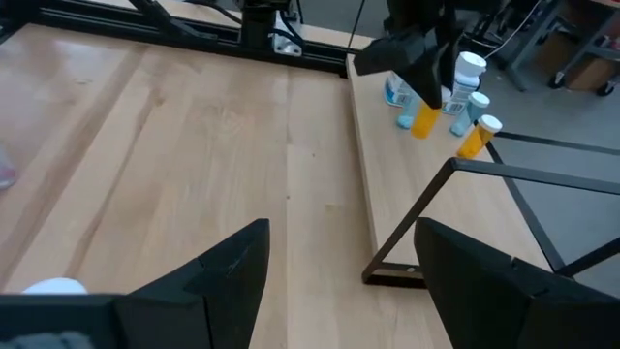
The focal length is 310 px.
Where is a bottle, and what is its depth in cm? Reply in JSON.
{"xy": [472, 111], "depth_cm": 42.8}
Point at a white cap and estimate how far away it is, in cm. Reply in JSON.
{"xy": [491, 125], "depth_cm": 37.8}
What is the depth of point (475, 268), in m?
0.072
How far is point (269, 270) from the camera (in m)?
0.313
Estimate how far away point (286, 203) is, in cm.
37.1
